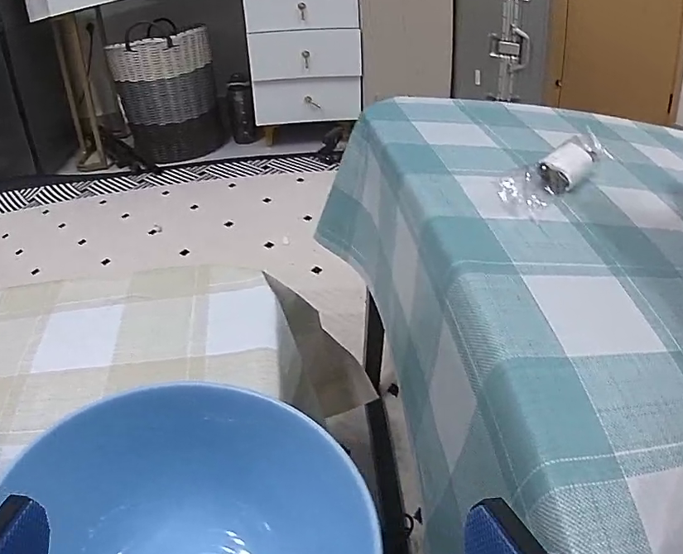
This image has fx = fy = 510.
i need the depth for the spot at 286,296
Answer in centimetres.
About 48.4 cm.
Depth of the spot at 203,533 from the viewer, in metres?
0.217 m, roughly.
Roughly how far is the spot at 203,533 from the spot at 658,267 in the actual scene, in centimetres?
Around 35.2 cm.
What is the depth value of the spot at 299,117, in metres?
Estimated at 1.574 m.
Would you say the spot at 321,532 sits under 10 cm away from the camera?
no
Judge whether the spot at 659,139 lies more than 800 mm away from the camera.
no
